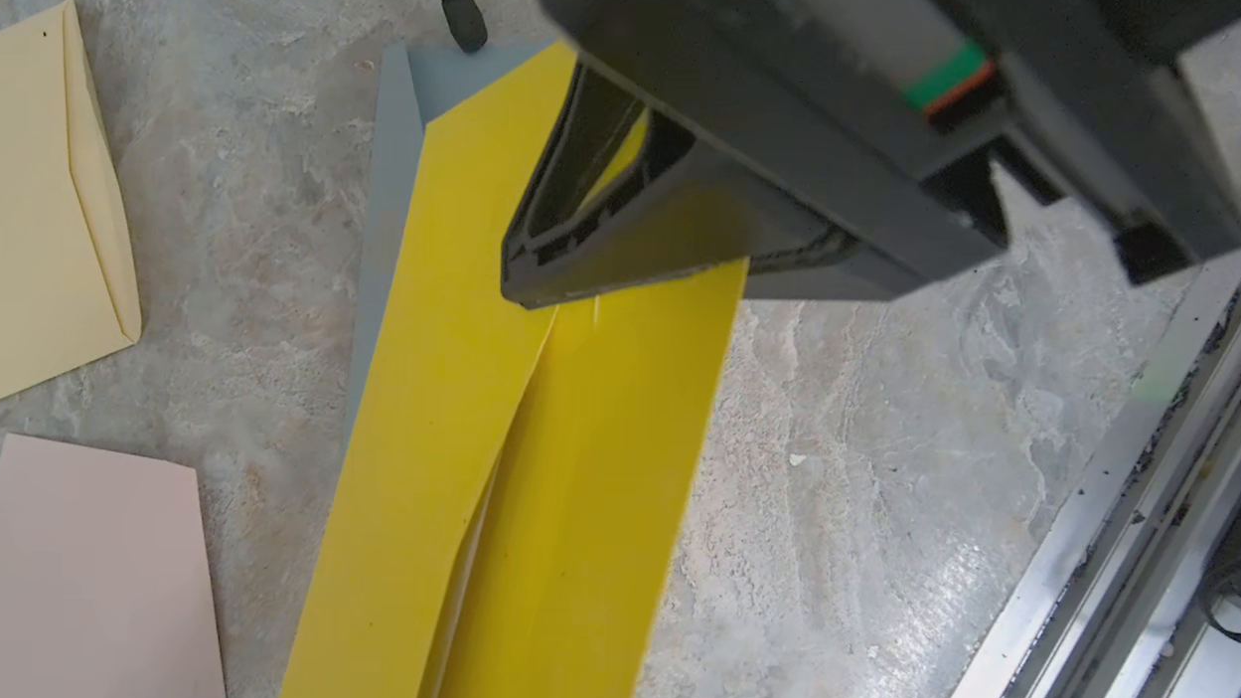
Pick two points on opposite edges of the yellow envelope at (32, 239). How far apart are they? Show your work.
Physical size ≈ 21.1 cm
Edge pixels: (1, 31), (53, 376)
Size in the image = √((53 - 1)² + (376 - 31)²) = 349 px
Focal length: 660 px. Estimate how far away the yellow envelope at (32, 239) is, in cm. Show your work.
Distance = focal length × physical size / size in the image = 660 × 21.1 / 349 = 39.9 cm
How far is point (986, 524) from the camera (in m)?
0.287
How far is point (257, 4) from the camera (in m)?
0.383
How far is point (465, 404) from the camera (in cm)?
16.4
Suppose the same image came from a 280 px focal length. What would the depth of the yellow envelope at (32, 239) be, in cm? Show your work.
Distance = focal length × physical size / size in the image = 280 × 21.1 / 349 = 16.9 cm
